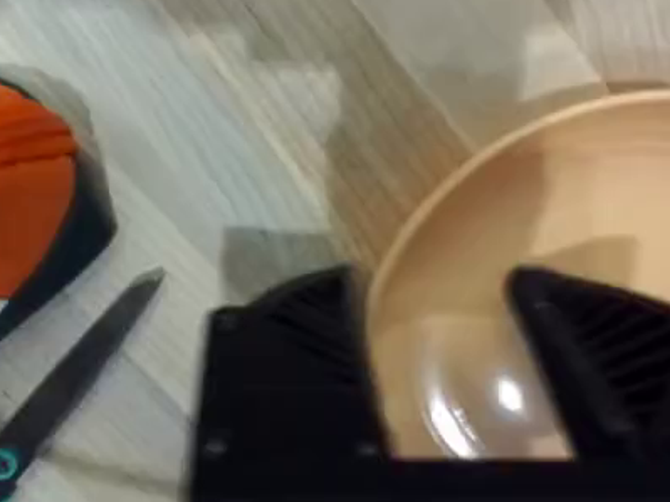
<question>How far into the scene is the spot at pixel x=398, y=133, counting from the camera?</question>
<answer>21 centimeters</answer>
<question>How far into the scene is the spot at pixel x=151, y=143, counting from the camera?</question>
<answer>21 centimeters</answer>
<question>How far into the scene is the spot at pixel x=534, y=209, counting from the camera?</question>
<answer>21 centimeters</answer>
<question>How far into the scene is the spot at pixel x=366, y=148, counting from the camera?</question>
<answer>21 centimeters</answer>
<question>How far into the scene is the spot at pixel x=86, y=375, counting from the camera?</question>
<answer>22 centimeters</answer>
